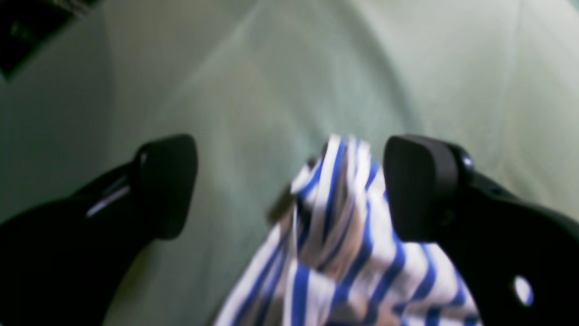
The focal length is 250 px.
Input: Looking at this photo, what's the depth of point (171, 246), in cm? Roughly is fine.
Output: Approx. 15 cm.
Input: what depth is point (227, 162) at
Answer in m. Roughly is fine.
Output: Approx. 0.17 m.
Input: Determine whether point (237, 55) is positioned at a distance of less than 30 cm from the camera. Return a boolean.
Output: True
